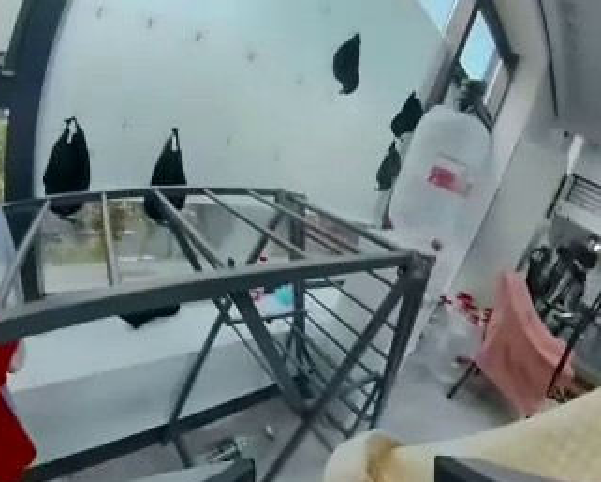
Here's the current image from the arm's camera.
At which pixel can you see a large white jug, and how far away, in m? x=435, y=180, 0.873 m
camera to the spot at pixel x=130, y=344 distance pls About 0.771 m
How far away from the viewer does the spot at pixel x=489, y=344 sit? About 1.315 m
